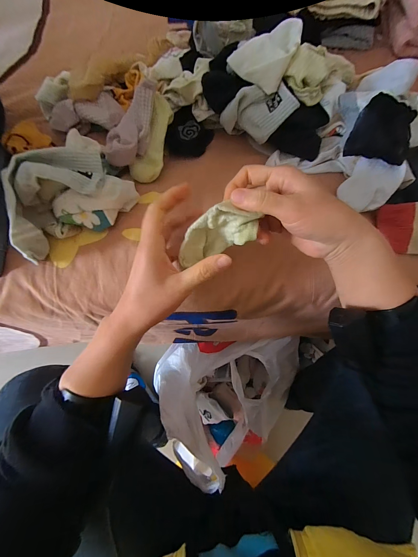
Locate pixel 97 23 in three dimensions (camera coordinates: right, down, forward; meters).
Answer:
(-0.210, -0.481, 0.465)

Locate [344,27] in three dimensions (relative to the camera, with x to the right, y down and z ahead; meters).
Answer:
(0.235, -0.435, 0.428)

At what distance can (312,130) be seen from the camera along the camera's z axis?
0.329 m

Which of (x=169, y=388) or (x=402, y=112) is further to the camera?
(x=169, y=388)

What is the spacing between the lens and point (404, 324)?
0.236 m

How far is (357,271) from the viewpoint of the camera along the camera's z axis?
0.242 m

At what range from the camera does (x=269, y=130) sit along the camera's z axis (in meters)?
0.330

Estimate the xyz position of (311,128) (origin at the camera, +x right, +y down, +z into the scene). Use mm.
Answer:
(137, -201, 329)

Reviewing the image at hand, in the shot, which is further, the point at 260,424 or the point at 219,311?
the point at 260,424

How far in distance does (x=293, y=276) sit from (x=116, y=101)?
1.176 ft

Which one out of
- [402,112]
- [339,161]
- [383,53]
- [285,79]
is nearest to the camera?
[402,112]

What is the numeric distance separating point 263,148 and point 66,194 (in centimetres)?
27.5

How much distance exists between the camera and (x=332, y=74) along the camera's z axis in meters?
0.306

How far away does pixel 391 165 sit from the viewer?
0.987 ft

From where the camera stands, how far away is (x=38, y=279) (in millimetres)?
310

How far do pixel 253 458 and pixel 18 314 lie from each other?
0.658m

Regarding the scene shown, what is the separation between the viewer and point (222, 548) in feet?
0.738

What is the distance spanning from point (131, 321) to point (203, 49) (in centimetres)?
38.3

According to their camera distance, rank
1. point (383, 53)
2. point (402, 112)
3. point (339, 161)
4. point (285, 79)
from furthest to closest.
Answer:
point (383, 53) > point (339, 161) > point (285, 79) > point (402, 112)

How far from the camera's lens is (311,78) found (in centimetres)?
29.6

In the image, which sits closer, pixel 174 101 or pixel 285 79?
pixel 285 79

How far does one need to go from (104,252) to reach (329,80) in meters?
0.357

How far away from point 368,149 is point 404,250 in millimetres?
137
